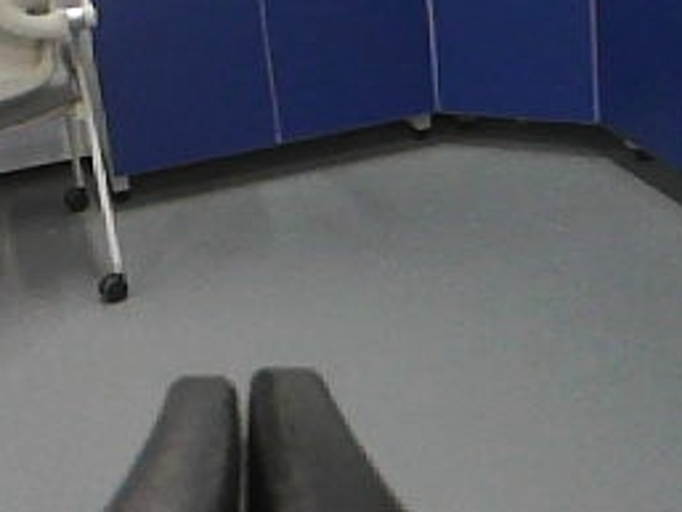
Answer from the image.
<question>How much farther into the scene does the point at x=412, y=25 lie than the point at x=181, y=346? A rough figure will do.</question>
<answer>roughly 0.7 metres</answer>
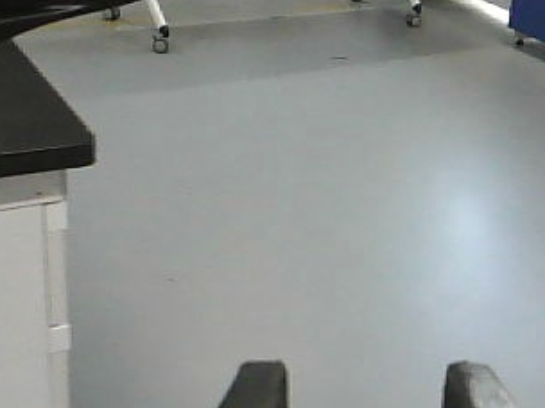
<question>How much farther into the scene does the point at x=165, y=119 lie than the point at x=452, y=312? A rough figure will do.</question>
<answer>roughly 1.0 metres</answer>
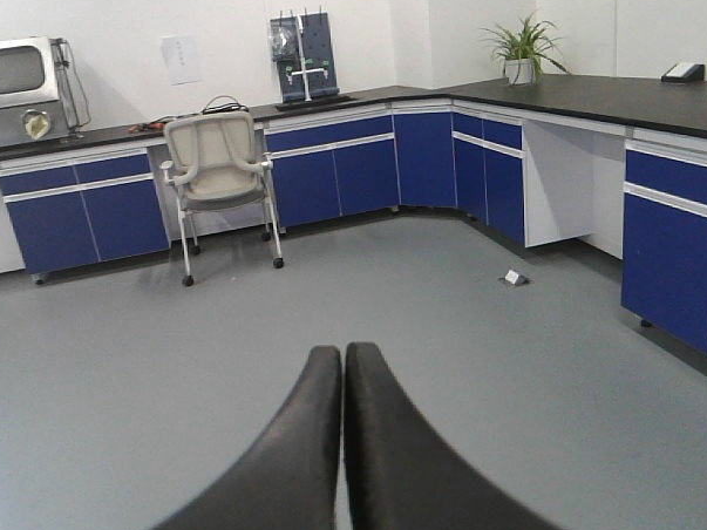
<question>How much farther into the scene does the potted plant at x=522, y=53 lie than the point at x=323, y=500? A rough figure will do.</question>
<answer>roughly 3.0 metres</answer>
